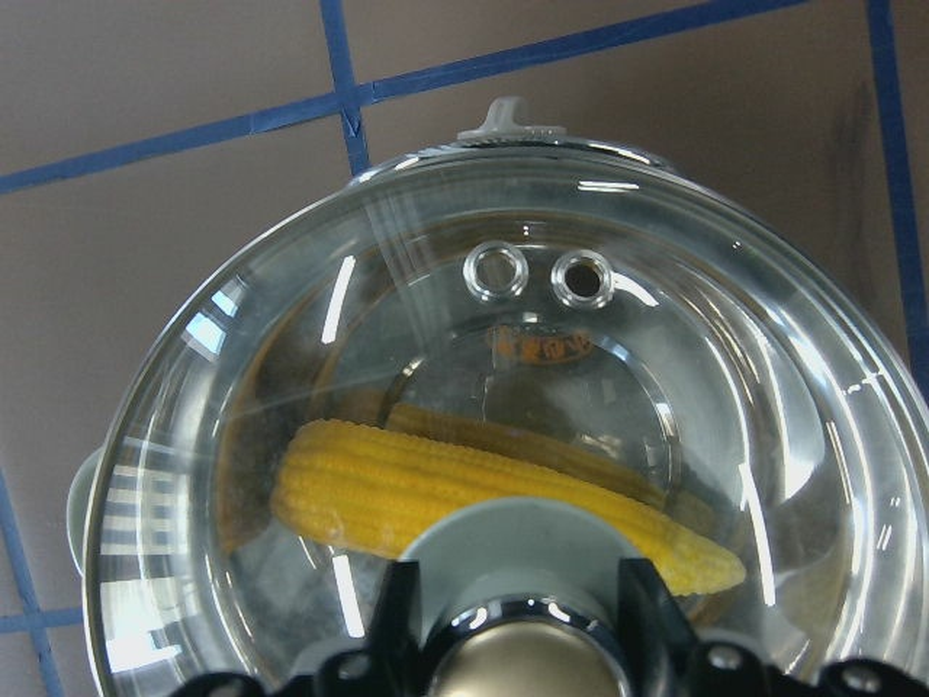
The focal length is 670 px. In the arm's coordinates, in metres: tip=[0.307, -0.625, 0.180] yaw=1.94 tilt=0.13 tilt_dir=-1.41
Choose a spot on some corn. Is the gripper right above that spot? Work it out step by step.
Corn: at (359, 487)
Spot straight below the gripper: (518, 596)
Error right in the picture: about -0.063 m
Error up in the picture: about 0.003 m
Picture right, in the arm's axes = (cos(yaw), sin(yaw)) = (cos(1.94), sin(1.94)) = (-0.361, 0.933)
Picture up, in the arm's axes = (-sin(yaw), cos(yaw)) = (-0.933, -0.361)
Move = error right * picture right + error up * picture up = -0.063 * (-0.361, 0.933) + 0.003 * (-0.933, -0.361) = (0.020, -0.060) m
Target = tip + move = (0.307, -0.625) + (0.020, -0.060) = (0.327, -0.685) m
Length of the move = sqrt(0.020^2 + (-0.060)^2) = 0.063 m
Lined up (within 0.02 m)? 0.063 >= 0.02, so no
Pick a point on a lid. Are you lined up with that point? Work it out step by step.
Lid: at (649, 391)
Spot straight below the gripper: (518, 596)
Error right in the picture: about 0.046 m
Error up in the picture: about 0.034 m
Picture right, in the arm's axes = (cos(yaw), sin(yaw)) = (cos(1.94), sin(1.94)) = (-0.361, 0.933)
Picture up, in the arm's axes = (-sin(yaw), cos(yaw)) = (-0.933, -0.361)
Move = error right * picture right + error up * picture up = 0.046 * (-0.361, 0.933) + 0.034 * (-0.933, -0.361) = (-0.048, 0.031) m
Target = tip + move = (0.307, -0.625) + (-0.048, 0.031) = (0.259, -0.594) m
Length of the move = sqrt((-0.048)^2 + 0.031^2) = 0.057 m
Lined up (within 0.02 m)? 0.057 >= 0.02, so no
